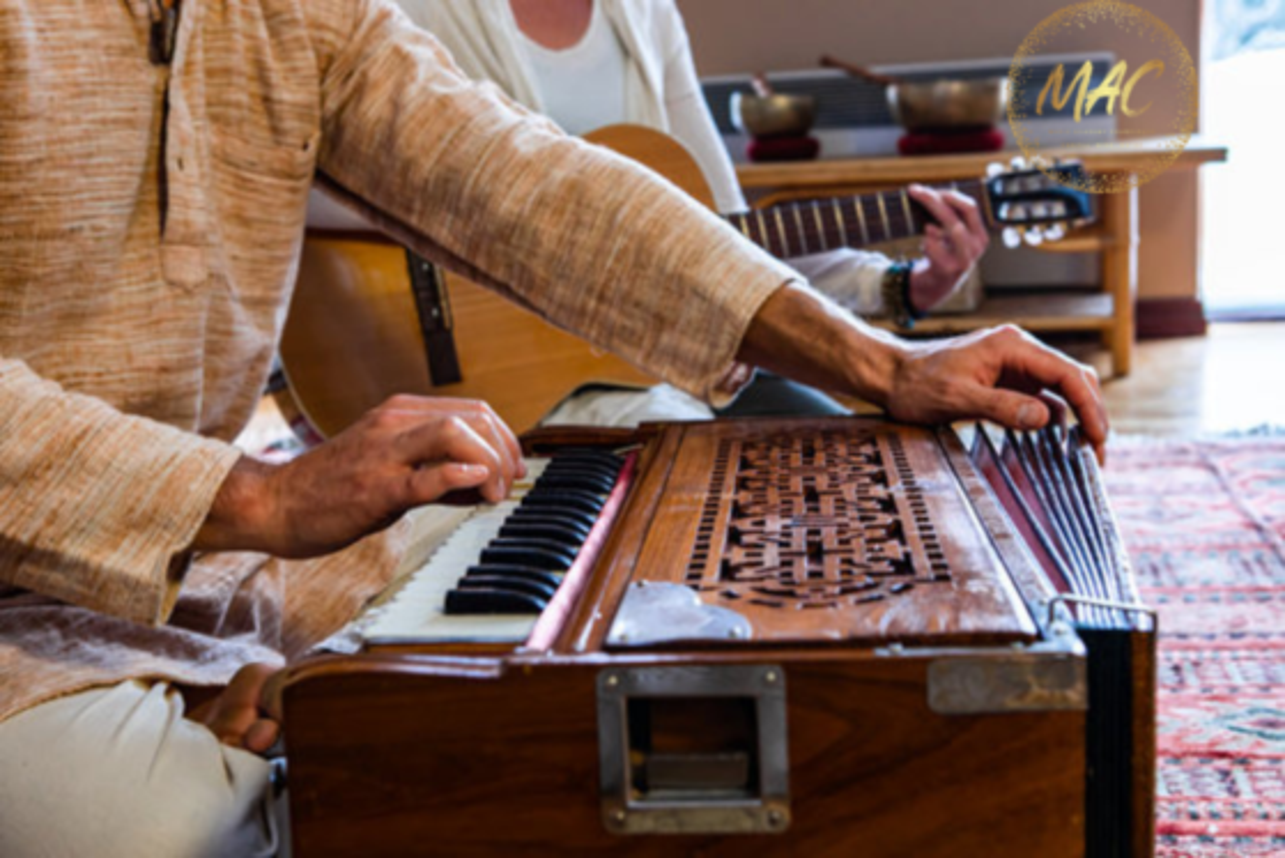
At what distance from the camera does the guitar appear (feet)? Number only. 8.5
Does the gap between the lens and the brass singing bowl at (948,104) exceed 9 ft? Yes.
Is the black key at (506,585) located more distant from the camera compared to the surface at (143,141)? No.
